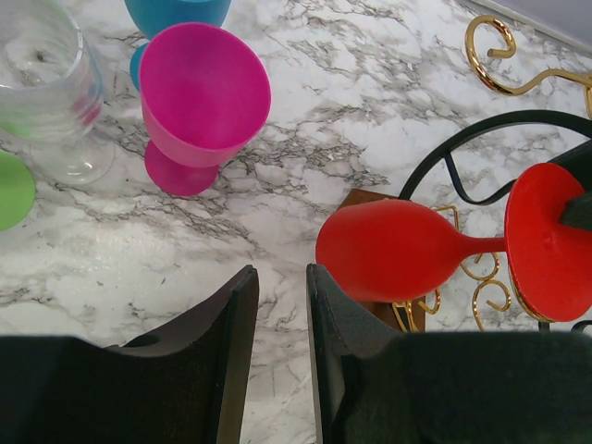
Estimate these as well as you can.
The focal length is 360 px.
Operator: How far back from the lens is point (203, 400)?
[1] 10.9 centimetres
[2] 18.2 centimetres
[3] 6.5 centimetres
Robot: 3
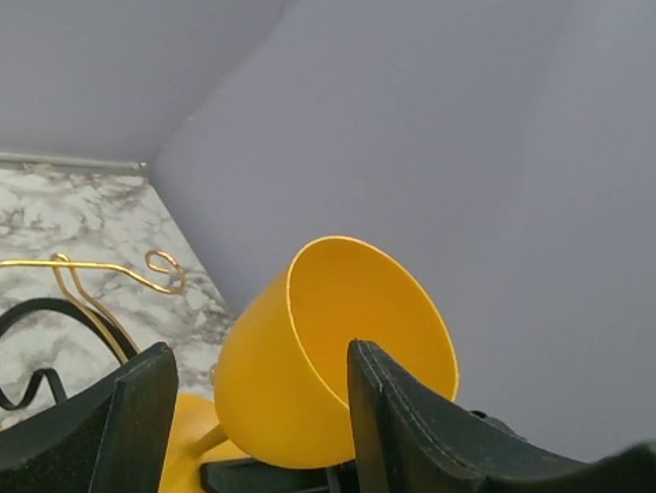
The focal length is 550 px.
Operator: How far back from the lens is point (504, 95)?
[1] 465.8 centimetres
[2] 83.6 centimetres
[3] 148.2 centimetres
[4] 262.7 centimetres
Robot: 2
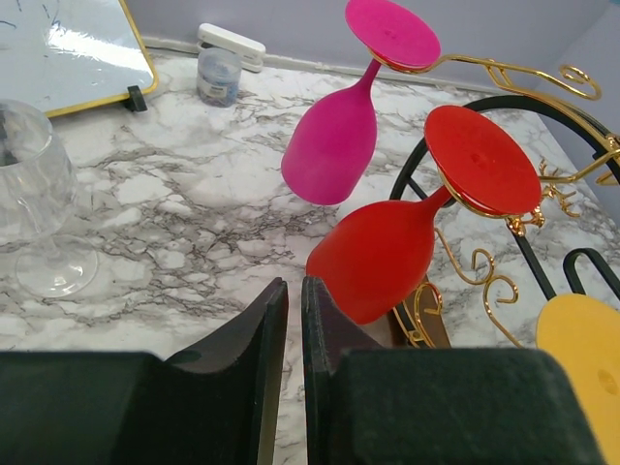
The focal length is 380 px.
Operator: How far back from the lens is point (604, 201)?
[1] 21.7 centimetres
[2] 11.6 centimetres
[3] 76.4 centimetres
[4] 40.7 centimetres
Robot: 3
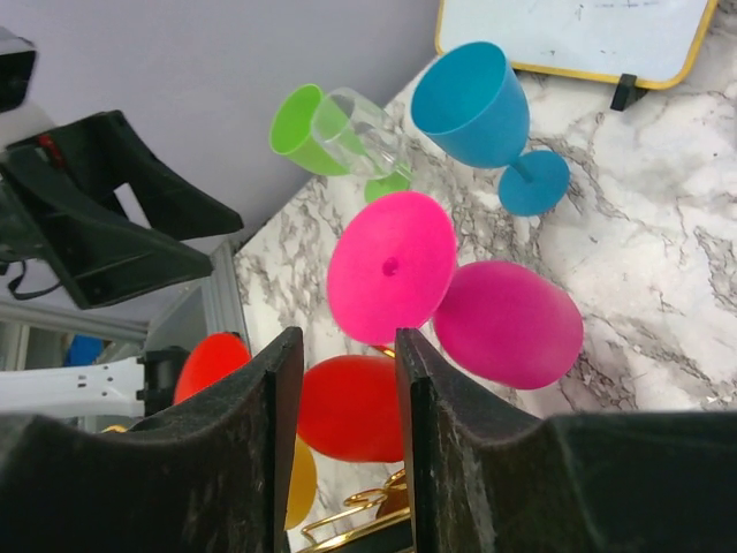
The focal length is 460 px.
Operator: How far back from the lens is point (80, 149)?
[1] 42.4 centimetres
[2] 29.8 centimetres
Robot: 2
